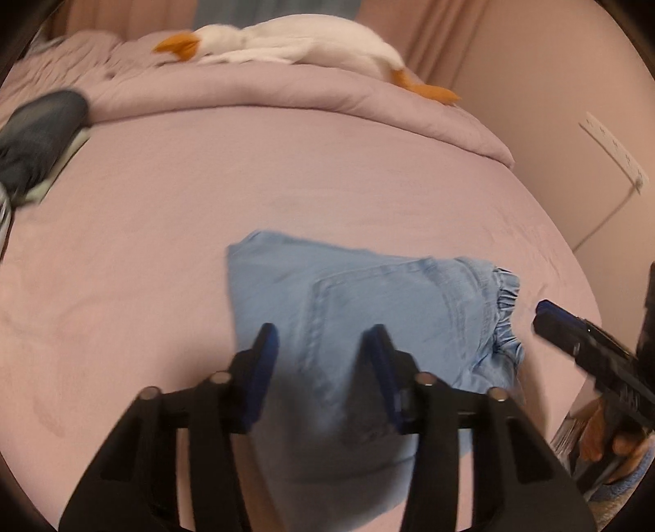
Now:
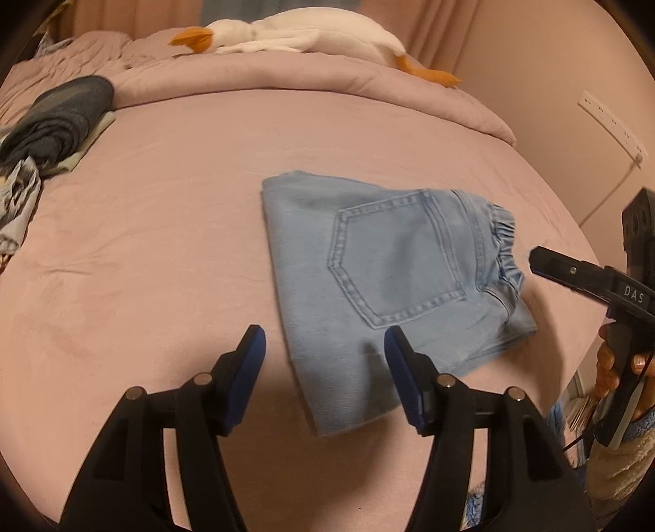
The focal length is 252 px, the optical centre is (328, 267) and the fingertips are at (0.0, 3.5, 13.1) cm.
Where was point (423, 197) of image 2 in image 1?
[425, 264]
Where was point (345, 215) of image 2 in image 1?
[323, 285]
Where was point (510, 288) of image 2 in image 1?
[507, 362]
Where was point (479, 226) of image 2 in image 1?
[488, 299]
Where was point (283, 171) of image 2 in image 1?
[255, 225]
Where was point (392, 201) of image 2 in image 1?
[385, 267]
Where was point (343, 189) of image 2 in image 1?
[321, 258]
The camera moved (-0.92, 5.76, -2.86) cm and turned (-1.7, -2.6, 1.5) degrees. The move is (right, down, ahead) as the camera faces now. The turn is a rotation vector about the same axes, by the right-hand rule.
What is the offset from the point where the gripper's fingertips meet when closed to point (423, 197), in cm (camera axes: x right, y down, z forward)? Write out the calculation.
Same point in image 1: (425, 264)
Lens distortion: too large to triangulate
Depth ≈ 19.3 cm
Right of the camera ≈ 7.9 cm
Down from the camera ≈ -5.8 cm
Offset = (right, down, depth) - fingertips = (7.9, -5.8, 19.3) - (0.0, 3.5, 13.1) = (7.9, -9.3, 6.2) cm
Is that point where the fingertips would close? no
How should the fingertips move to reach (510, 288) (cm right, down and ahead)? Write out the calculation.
Same point in image 1: (507, 362)
Lens distortion: too large to triangulate
Depth ≈ 17.7 cm
Right of the camera ≈ 15.9 cm
Down from the camera ≈ 1.8 cm
Offset = (right, down, depth) - fingertips = (15.9, 1.8, 17.7) - (0.0, 3.5, 13.1) = (15.9, -1.7, 4.6) cm
Is that point where the fingertips would close? no
